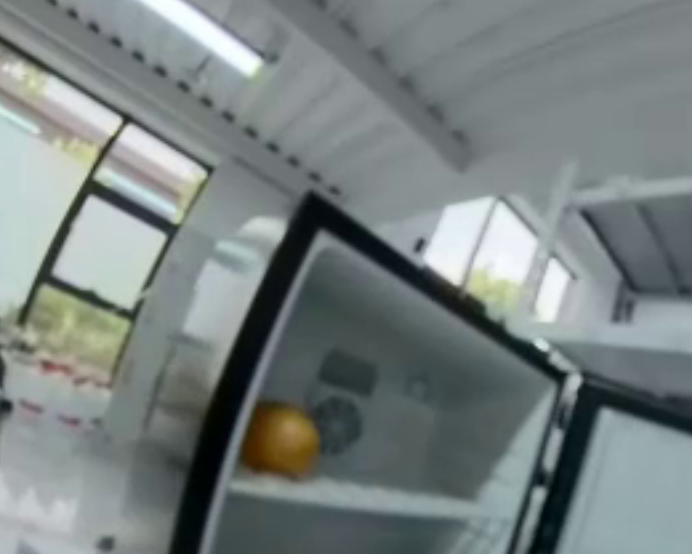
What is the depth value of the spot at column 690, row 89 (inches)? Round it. 53 inches.
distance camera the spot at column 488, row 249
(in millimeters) 4459 millimeters.
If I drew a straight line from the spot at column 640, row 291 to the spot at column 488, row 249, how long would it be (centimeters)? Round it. 327 centimeters.
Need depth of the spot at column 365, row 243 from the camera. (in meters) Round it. 0.34 meters.
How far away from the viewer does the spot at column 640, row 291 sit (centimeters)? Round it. 125 centimeters.
